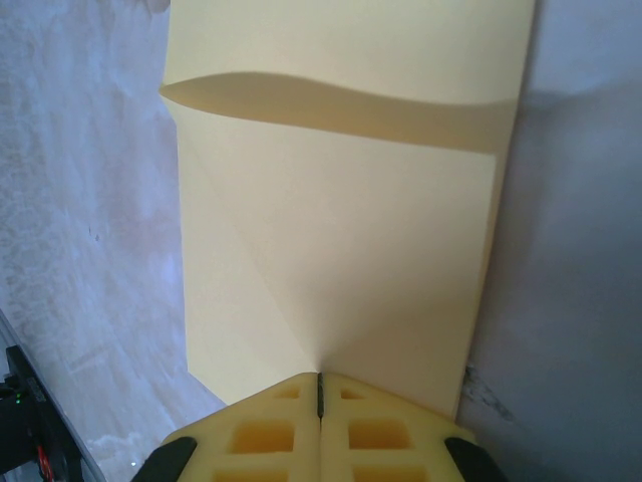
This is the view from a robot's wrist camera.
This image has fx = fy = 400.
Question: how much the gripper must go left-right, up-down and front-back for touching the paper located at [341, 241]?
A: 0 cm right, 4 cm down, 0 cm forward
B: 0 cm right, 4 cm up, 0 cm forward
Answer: B

